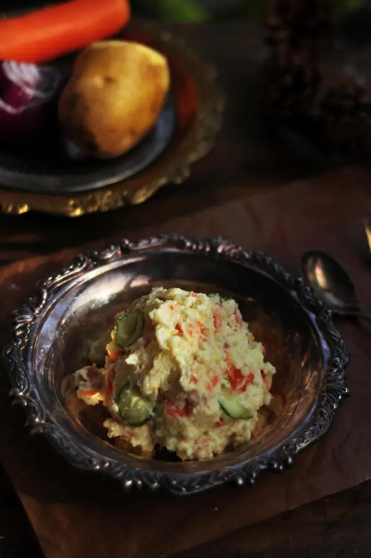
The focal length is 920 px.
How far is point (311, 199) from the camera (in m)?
0.69
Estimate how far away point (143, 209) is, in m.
0.68
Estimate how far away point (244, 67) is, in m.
0.81
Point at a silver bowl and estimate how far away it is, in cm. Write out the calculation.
Position in the image: (203, 272)
Endpoints: (12, 341), (344, 366)
Span in the image = sqrt((344 - 12)^2 + (366 - 341)^2) = 333 px
Real span: about 20.1 cm
Distance from the camera = focal length * real span / span in the image = 920 * 20.1 / 333 = 55.5 cm
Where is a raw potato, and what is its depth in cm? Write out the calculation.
Position in the image: (113, 97)
Endpoints: (79, 147), (146, 46)
Span in the image = sqrt((146 - 79)^2 + (147 - 46)^2) = 121 px
Real span: about 8.6 cm
Distance from the camera = focal length * real span / span in the image = 920 * 8.6 / 121 = 65.4 cm
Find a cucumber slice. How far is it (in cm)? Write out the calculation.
Position in the image: (129, 328)
Endpoints: (119, 346), (139, 309)
Span in the image = sqrt((139 - 119)^2 + (346 - 309)^2) = 42 px
Real span: about 2.4 cm
Distance from the camera = focal length * real span / span in the image = 920 * 2.4 / 42 = 52.6 cm
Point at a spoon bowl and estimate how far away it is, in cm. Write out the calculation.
Position in the image: (330, 283)
Endpoints: (305, 252), (356, 315)
Span in the image = sqrt((356 - 305)^2 + (315 - 252)^2) = 81 px
Real span: about 5.4 cm
Distance from the camera = focal length * real span / span in the image = 920 * 5.4 / 81 = 61.3 cm
